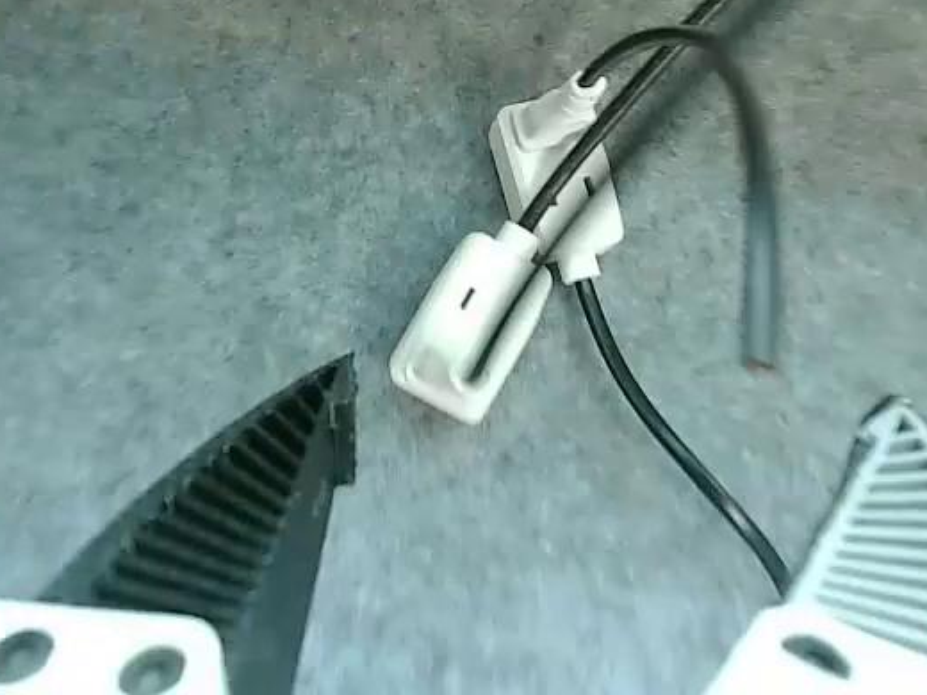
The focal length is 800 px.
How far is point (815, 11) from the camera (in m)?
0.284
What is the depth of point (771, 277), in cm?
26.2
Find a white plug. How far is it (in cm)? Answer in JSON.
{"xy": [466, 337], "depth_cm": 22.5}
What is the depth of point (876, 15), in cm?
28.6
